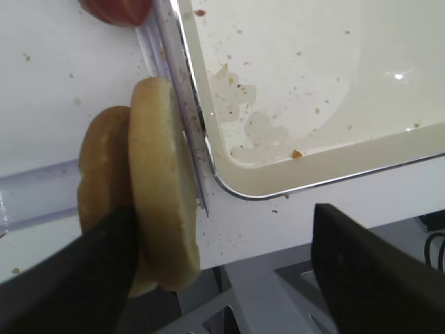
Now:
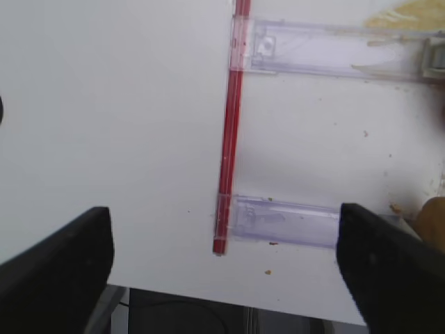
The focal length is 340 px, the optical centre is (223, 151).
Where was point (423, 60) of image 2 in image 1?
out of view
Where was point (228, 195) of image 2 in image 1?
out of view
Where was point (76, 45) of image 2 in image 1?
out of view
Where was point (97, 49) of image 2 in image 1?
out of view
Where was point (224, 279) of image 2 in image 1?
out of view
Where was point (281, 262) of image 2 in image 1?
[23, 253]
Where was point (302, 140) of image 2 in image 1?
out of view
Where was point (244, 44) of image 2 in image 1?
out of view
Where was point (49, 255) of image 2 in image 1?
on the gripper
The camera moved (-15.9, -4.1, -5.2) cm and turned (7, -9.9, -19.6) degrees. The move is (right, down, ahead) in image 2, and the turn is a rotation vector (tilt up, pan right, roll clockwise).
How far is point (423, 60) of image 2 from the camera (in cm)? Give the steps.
Match in image 1: out of view, so can't triangulate
Depth by eye ≈ 23.4 cm
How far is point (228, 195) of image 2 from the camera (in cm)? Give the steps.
Match in image 1: out of view, so can't triangulate
Depth by eye ≈ 27.8 cm
